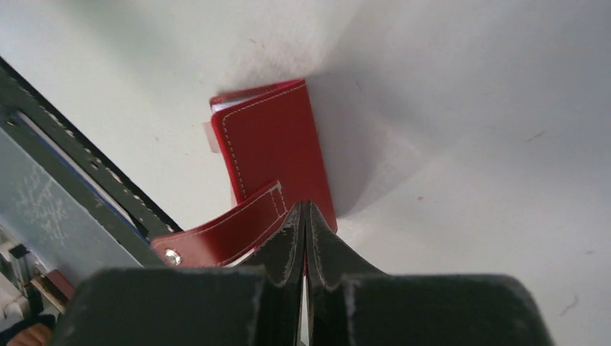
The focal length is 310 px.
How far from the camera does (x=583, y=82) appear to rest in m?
0.130

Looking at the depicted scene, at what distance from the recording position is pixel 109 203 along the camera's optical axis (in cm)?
39.1

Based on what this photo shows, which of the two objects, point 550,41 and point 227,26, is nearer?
point 550,41

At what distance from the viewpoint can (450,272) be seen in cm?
20.3

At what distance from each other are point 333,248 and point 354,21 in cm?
12.5

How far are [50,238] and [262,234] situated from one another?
24.64 inches

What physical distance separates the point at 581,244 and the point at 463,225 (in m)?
0.055

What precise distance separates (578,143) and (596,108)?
0.053ft

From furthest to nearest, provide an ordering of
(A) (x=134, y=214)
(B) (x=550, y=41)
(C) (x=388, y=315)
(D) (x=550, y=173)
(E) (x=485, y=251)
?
(A) (x=134, y=214), (E) (x=485, y=251), (D) (x=550, y=173), (B) (x=550, y=41), (C) (x=388, y=315)

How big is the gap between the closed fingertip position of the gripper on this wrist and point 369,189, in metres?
0.069

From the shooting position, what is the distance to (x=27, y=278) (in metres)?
0.755

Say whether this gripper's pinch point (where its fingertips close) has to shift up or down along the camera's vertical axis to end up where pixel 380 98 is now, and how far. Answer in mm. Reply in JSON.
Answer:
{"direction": "up", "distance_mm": 59}

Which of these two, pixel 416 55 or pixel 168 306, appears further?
pixel 416 55

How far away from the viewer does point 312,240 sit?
0.313 ft

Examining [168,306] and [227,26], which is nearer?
[168,306]

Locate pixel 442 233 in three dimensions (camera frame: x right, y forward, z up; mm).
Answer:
(84, 193, -38)

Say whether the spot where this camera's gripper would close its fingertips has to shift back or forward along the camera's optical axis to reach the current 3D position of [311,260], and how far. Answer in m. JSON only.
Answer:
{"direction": "back", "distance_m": 0.069}

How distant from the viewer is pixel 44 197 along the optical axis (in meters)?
0.484

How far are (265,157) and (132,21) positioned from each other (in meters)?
0.171

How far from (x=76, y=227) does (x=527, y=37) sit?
58.9cm

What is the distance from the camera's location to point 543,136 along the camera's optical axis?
14.5 centimetres

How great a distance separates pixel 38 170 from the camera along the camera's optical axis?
17.49 inches

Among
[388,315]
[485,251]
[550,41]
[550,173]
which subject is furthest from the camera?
[485,251]

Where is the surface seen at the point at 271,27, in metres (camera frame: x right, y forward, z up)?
(-0.022, 0.184, 0.087)

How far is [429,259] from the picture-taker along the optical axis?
0.678 ft

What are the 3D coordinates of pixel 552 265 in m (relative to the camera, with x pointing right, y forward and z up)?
(0.135, 0.170, -0.051)

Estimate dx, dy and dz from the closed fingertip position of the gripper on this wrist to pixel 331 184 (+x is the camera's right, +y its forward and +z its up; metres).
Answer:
(0.018, 0.066, 0.009)
